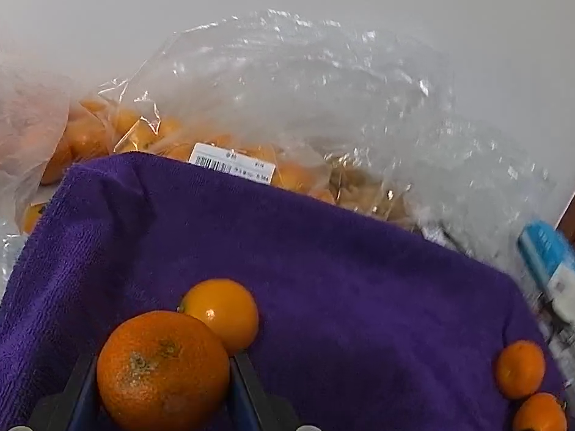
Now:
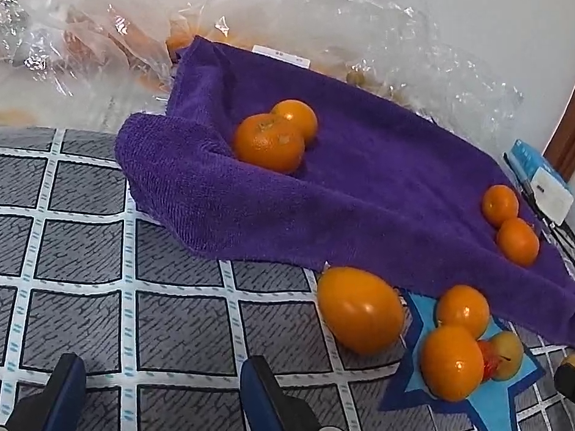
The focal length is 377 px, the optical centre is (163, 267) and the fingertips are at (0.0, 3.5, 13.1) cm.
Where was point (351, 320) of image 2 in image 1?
out of view
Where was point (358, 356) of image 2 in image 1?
out of view
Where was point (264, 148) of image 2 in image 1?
[142, 404]
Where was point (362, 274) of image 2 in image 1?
out of view
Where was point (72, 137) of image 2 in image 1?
out of view
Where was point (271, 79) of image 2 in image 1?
[209, 209]
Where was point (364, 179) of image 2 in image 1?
[335, 397]
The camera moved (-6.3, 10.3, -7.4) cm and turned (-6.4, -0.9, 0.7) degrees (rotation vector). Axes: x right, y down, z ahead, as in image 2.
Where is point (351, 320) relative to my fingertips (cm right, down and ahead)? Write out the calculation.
Match in image 1: out of view, so can't triangulate
Depth ≈ 13.1 cm
Right of the camera ≈ 7.2 cm
Down from the camera ≈ 2.0 cm
Offset = (right, down, depth) - fingertips = (7.2, 2.0, 13.1) - (0.0, 3.5, 13.1) = (7.2, -1.5, 0.0) cm
Is that point where the fingertips would close? no
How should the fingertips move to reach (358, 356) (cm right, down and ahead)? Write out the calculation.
Match in image 1: out of view, so can't triangulate
Depth ≈ 14.4 cm
Right of the camera ≈ 8.4 cm
Down from the camera ≈ 3.8 cm
Offset = (right, down, depth) - fingertips = (8.4, 3.8, 14.4) - (0.0, 3.5, 13.1) = (8.4, 0.3, 1.3) cm
Is that point where the fingertips would close? no
